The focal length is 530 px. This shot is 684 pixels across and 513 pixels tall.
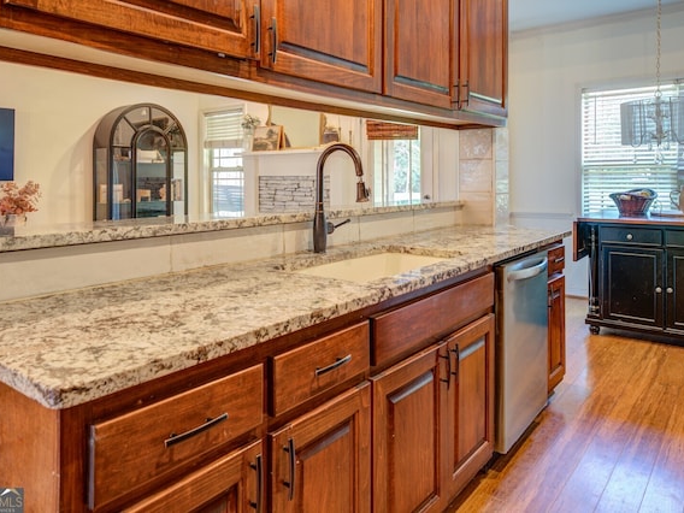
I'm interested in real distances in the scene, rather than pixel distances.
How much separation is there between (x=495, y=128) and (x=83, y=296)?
2.51 metres

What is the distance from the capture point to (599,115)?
199 inches

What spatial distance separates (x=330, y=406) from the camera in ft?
4.06

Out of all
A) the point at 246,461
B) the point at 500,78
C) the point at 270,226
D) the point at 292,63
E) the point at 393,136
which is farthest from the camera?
the point at 393,136

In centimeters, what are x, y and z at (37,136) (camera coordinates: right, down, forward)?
(-242, -95, 420)

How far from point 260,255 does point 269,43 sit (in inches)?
28.1

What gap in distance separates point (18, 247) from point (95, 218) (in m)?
3.48

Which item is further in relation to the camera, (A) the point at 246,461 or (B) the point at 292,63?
(B) the point at 292,63

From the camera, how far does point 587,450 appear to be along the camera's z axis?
2367mm

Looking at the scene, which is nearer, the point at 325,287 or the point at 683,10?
the point at 325,287

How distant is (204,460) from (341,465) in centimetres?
44

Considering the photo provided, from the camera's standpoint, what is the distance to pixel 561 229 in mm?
5328

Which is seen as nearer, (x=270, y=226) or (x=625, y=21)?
(x=270, y=226)

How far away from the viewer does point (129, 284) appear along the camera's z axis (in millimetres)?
1436

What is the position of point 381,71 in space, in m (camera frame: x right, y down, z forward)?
(0.15, -0.69, 1.99)

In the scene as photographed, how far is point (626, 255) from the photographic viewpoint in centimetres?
383

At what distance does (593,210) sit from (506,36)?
2861 mm

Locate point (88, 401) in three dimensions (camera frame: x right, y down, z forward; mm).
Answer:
(-370, 212, 772)

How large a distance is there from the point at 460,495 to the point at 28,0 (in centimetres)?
201

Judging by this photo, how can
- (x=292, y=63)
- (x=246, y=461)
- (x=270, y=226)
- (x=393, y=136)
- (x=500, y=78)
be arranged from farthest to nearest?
(x=393, y=136) → (x=500, y=78) → (x=270, y=226) → (x=292, y=63) → (x=246, y=461)

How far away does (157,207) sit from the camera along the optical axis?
175 inches

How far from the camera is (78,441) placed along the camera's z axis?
0.77m

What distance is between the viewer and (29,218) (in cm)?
415
